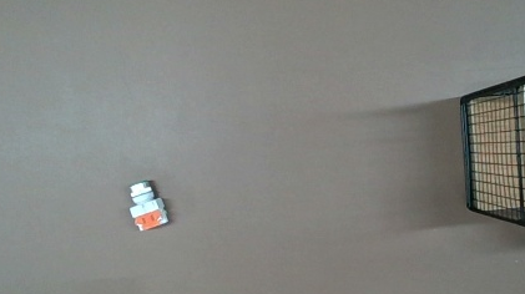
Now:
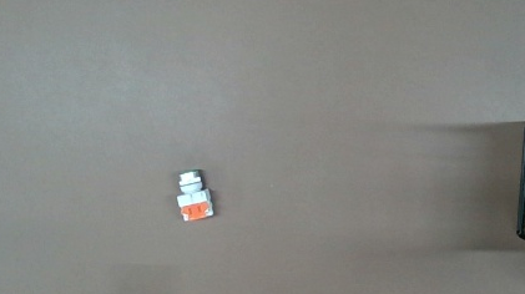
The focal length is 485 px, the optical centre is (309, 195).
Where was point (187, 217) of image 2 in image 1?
[142, 227]
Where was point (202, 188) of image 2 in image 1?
[154, 197]
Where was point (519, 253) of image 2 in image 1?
[471, 226]
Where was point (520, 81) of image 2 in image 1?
[449, 59]
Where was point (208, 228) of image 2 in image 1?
[165, 236]
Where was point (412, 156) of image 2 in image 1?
[353, 143]
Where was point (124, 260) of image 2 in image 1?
[88, 277]
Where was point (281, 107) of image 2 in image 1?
[221, 111]
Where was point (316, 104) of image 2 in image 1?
[254, 104]
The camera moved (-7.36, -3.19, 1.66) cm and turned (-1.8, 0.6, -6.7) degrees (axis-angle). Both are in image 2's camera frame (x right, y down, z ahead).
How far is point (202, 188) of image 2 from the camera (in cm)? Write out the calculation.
In image 1: (154, 197)
Lens distortion: small
With the camera's turn undone = (154, 197) rotated by (1.8, -0.6, 6.7) degrees = (150, 163)
Disparity in x = 150 - 202 = -52 px
Pixels from centre = 150 - 309 = -159 px
Depth = (focal length * move right - pixels from centre * move ahead) / disparity = (485 * (-7.36) - (-159) * 1.66) / (-52) = (-3569.6 - (-263.94)) / (-52) = -3305.66 / (-52) = 63.6 cm
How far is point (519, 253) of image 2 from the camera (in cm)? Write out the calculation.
In image 1: (471, 226)
Lens distortion: small
With the camera's turn undone = (471, 226) rotated by (1.8, -0.6, 6.7) degrees = (461, 229)
Disparity in x = 461 - 519 = -58 px
Pixels from centre = 461 - 309 = 152 px
Depth = (focal length * move right - pixels from centre * move ahead) / disparity = (485 * (-7.36) - 152 * 1.66) / (-58) = (-3569.6 - 252.32) / (-58) = -3821.92 / (-58) = 65.9 cm
